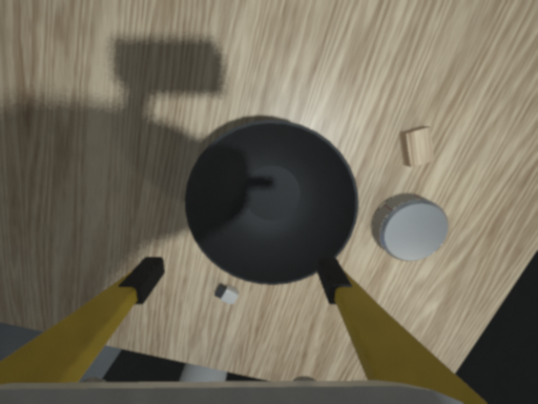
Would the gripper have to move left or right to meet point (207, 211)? left
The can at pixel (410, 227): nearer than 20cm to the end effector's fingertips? no
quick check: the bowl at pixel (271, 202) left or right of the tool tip right
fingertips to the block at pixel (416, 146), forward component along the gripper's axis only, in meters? approximately 0.196m
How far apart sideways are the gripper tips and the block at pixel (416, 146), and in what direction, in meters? right by 0.193m
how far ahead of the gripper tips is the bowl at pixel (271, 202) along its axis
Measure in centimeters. approximately 21.8cm
